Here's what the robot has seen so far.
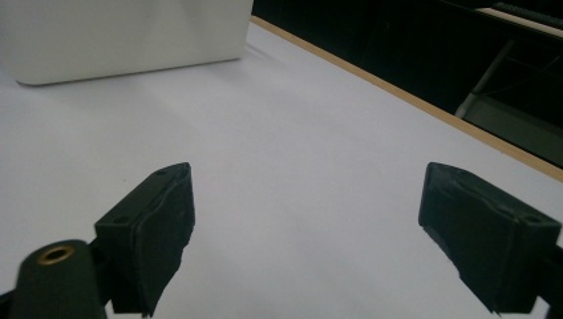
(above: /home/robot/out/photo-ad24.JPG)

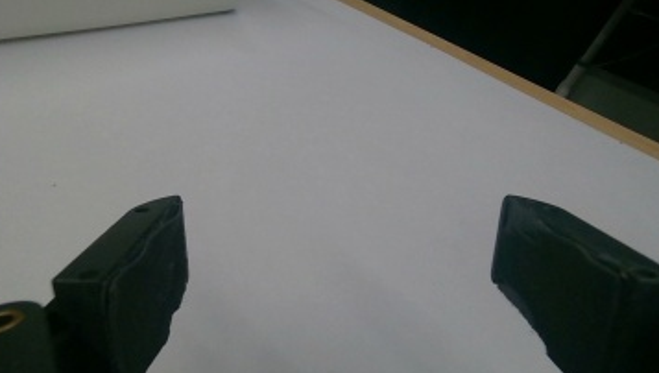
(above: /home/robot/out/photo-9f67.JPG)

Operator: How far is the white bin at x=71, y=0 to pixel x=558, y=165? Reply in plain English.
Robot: Measured in 3D, the distance from the white bin at x=71, y=0 to pixel x=558, y=165 is 380 mm.
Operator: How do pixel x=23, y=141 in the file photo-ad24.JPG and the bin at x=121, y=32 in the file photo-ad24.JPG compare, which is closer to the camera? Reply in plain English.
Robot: Of pixel x=23, y=141 in the file photo-ad24.JPG and the bin at x=121, y=32 in the file photo-ad24.JPG, nearest the camera position is pixel x=23, y=141 in the file photo-ad24.JPG.
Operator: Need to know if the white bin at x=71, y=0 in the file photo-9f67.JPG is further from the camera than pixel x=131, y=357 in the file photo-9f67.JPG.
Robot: Yep.
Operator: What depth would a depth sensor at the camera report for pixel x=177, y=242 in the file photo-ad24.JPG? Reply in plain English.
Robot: Measured from the camera, pixel x=177, y=242 in the file photo-ad24.JPG is 82 mm away.
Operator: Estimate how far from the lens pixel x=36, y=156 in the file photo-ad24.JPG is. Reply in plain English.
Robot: Pixel x=36, y=156 in the file photo-ad24.JPG sits 210 mm from the camera.
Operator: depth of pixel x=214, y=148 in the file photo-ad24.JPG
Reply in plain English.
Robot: The distance between the lens and pixel x=214, y=148 in the file photo-ad24.JPG is 259 mm.
